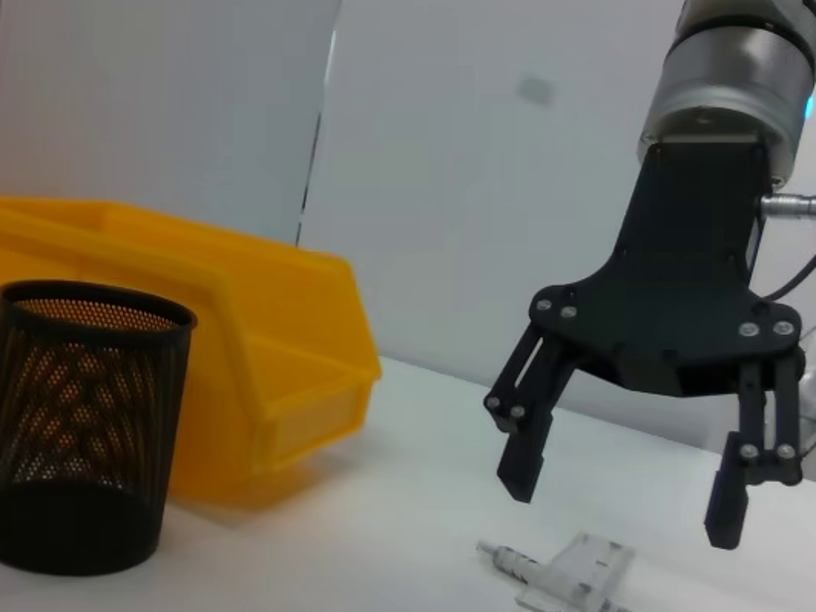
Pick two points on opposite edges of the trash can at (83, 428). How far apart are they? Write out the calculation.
True span ~ 12.9 cm
Edge pixels: (69, 574), (98, 285)
Span in the image = sqrt((98 - 69)**2 + (574 - 285)**2) = 290 px
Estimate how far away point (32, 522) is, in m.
0.37
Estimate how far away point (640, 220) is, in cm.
33.9
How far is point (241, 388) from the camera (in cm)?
43.5
